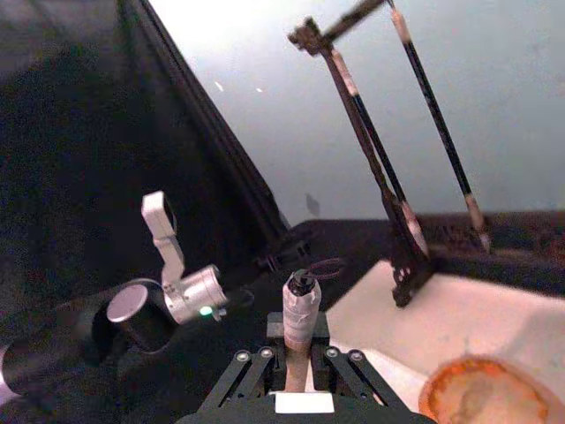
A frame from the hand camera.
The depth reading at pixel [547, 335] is 0.315 m.
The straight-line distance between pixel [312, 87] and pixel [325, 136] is 0.106 m.
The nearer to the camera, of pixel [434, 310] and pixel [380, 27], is pixel [434, 310].
